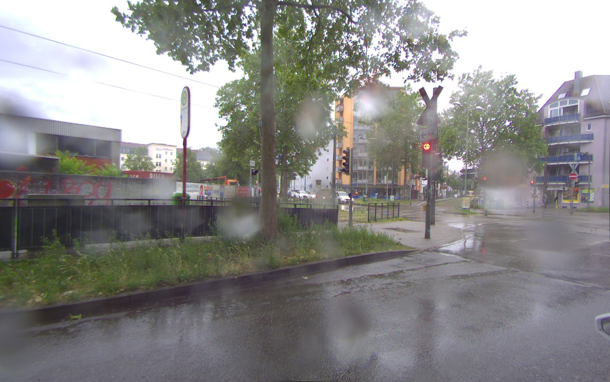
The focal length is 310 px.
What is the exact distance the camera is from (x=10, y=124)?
56.0 ft

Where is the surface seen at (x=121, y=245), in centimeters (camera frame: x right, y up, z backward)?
(-323, -87, -544)

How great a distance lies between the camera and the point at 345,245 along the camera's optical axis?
7702 millimetres

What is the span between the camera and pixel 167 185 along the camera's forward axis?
1912cm

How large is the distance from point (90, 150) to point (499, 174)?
61095 millimetres

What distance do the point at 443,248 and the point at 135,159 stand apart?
56049mm

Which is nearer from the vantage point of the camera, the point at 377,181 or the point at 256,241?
the point at 256,241

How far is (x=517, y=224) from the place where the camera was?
46.6 ft

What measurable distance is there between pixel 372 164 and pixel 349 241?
6066 cm

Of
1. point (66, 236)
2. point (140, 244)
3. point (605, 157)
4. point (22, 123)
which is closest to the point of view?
point (140, 244)

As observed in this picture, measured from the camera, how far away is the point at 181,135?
7386mm

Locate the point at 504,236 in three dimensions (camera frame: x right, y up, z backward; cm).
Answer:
(671, -143, -1067)

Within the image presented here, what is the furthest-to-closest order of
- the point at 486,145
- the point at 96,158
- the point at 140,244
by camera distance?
the point at 486,145, the point at 96,158, the point at 140,244

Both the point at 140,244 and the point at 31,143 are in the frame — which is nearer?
the point at 140,244

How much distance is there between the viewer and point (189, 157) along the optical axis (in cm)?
6158

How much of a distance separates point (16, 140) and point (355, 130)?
2298 inches

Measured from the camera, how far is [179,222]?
7301 mm

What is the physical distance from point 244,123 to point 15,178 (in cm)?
1806

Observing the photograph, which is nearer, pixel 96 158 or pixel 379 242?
pixel 379 242

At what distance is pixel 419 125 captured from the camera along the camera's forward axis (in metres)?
10.8

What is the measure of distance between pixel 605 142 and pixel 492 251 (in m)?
49.3

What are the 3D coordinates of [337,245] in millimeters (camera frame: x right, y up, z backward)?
(759, -1236, -7730)

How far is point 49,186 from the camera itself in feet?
45.0
